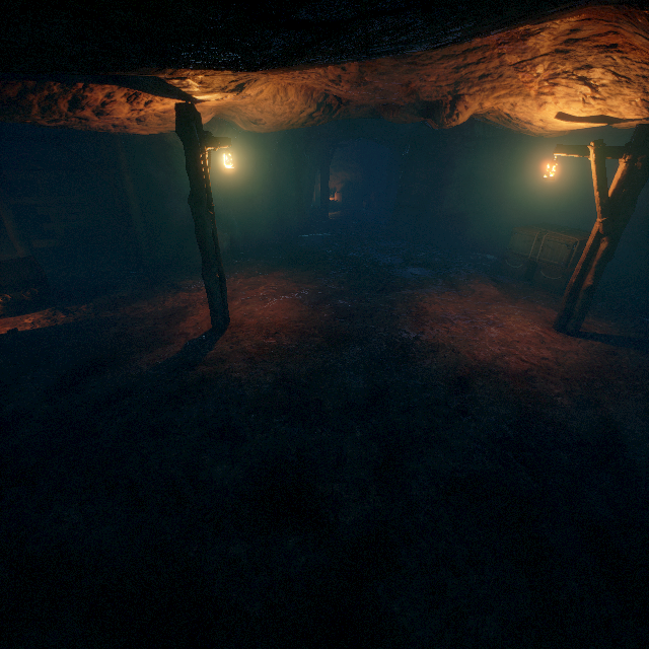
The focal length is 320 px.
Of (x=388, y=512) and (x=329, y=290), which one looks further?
(x=329, y=290)

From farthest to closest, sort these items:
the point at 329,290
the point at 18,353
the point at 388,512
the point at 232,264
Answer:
1. the point at 232,264
2. the point at 329,290
3. the point at 18,353
4. the point at 388,512

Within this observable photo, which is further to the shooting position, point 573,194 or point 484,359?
point 573,194

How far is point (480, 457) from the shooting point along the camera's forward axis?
15.9 ft

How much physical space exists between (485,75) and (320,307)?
19.9 ft

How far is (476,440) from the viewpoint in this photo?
5.12m

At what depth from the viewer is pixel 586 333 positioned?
841 cm

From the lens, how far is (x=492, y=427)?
539 cm

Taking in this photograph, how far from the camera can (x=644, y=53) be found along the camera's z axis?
4.16m

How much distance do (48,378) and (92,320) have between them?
8.05 ft

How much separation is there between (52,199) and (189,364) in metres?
8.21

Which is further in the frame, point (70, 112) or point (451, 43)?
point (70, 112)

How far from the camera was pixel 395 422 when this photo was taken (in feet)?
18.0

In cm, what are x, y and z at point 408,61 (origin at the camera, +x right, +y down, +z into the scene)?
(142, -447, 551)

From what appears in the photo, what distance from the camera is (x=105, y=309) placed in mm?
8984

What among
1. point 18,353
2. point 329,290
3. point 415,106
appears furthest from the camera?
point 329,290

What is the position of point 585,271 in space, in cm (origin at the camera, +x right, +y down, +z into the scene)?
(615, -125, 764)

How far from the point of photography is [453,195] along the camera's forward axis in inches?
581

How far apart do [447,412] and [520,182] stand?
13.2 m

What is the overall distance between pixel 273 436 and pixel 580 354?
716 cm

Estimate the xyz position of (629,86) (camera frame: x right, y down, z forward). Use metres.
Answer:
(4.66, -3.64, 4.96)

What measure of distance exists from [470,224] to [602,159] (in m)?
8.94

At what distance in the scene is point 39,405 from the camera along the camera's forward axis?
5699mm
